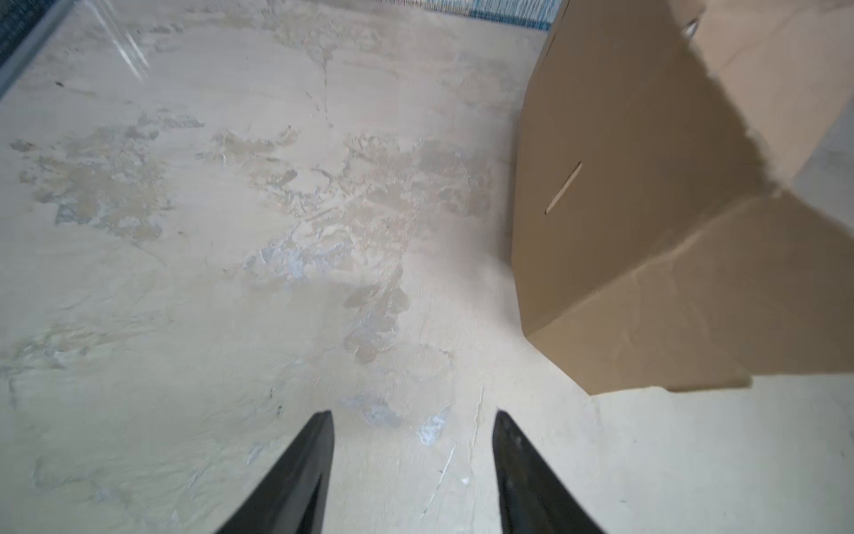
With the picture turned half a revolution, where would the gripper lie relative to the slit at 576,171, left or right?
Right.
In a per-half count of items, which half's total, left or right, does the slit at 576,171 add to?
Right.
